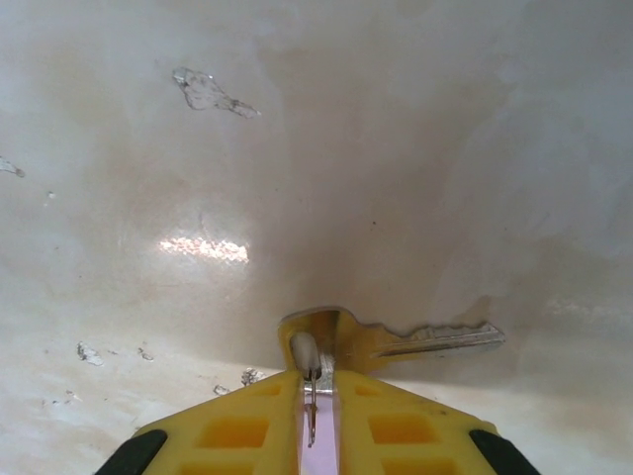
### Depth reading at the spot at pixel (614,213) (cm)? Roughly is fine.
approximately 8 cm

### Depth reading at the spot at pixel (377,236) (cm)? Roughly is fine.
approximately 8 cm

### Depth reading at the spot at pixel (185,153) (cm)? Roughly is fine.
approximately 8 cm

### Depth reading at the spot at pixel (472,440) (cm)? Roughly is fine.
approximately 6 cm

### Depth reading at the spot at pixel (608,51) (cm)? Roughly is fine.
approximately 7 cm

